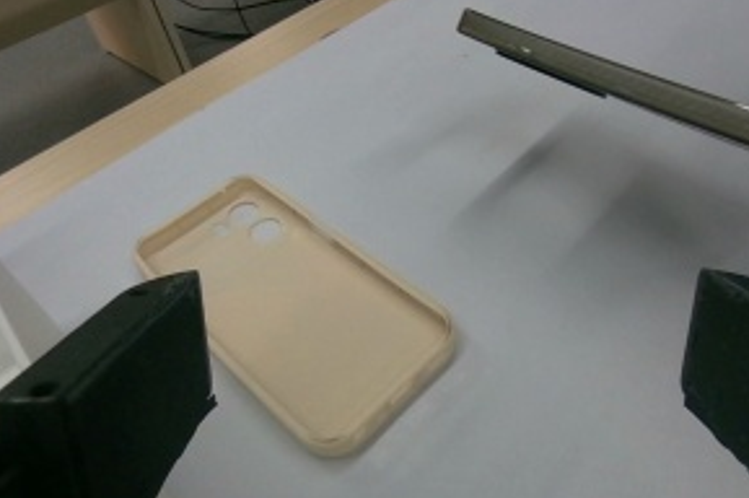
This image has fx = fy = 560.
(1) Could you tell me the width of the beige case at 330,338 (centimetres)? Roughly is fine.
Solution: 8
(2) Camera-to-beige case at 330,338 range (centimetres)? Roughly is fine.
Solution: 25
